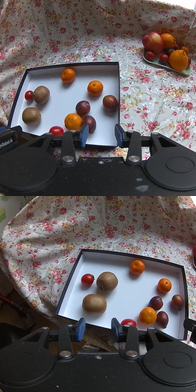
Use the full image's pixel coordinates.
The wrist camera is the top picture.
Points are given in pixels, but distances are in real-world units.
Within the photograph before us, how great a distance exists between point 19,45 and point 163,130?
0.553 m

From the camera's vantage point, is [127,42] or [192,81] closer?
[192,81]

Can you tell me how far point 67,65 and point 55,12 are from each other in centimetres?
24.9

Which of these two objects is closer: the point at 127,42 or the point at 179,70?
the point at 179,70

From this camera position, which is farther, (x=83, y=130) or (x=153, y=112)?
(x=153, y=112)

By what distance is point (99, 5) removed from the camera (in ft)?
1.036

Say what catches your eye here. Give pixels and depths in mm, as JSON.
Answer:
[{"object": "pale green plate", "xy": [186, 71], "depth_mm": 293}, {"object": "apple", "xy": [152, 42], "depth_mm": 290}]

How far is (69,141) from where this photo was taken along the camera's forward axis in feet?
0.250

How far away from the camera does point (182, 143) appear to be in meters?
0.204

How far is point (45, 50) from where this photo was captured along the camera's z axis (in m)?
0.403

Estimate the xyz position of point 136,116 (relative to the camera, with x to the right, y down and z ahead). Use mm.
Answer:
(93, 44, 258)

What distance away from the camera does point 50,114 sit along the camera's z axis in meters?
0.289

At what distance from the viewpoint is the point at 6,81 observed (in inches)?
13.30

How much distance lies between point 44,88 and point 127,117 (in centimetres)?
23.5

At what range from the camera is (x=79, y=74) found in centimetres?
33.2

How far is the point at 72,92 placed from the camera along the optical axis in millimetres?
310

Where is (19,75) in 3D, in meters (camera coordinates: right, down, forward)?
(-0.323, -0.094, 0.375)

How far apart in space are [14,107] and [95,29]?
0.415 metres
